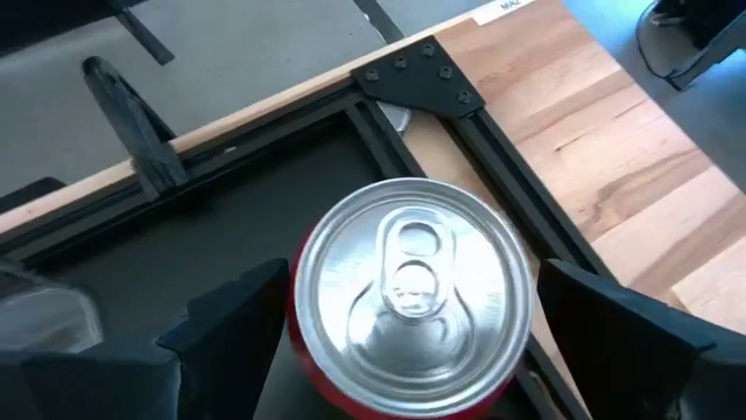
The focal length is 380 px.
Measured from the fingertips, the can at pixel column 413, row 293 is 2 centimetres away.
